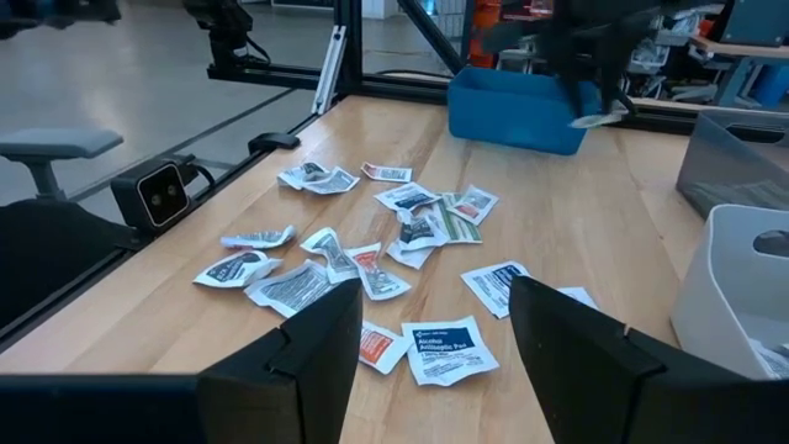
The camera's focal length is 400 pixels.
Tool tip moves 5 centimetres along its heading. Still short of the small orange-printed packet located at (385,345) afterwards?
yes
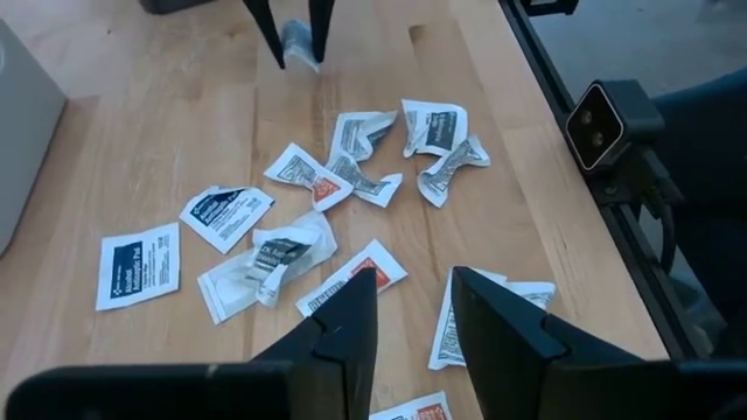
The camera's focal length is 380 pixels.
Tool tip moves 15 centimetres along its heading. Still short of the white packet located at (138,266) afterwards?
no
